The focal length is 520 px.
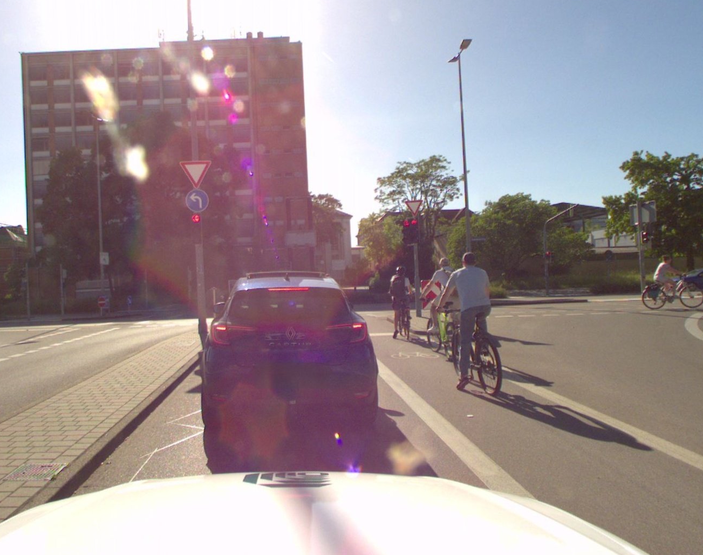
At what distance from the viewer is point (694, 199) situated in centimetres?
4667

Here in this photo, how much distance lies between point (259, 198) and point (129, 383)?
243ft

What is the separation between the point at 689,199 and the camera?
46.6m

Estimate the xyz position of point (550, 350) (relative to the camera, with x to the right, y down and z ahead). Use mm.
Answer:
(3689, 1384, 10702)

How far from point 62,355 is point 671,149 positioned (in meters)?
51.5

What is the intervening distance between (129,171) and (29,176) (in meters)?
37.7

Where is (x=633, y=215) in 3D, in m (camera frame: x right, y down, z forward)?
(13.40, -3.01, 27.76)

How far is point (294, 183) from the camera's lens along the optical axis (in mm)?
79351

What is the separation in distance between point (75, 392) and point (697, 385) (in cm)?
813

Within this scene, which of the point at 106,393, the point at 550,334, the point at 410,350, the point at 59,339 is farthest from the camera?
the point at 59,339

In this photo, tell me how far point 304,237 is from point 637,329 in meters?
46.1

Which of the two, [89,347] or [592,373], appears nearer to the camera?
[592,373]

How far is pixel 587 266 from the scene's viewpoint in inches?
2345

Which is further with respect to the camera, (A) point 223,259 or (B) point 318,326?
(A) point 223,259

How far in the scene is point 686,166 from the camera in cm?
5155

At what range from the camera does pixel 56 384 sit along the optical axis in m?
7.50

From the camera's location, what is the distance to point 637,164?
49.7 meters

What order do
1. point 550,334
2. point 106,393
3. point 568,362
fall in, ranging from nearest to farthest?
point 106,393 → point 568,362 → point 550,334

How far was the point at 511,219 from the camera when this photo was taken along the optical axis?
45041 millimetres

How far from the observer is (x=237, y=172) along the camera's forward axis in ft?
181

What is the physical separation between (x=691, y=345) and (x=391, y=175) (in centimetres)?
5873

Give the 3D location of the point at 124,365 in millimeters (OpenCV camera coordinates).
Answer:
(-3820, 1444, 8259)
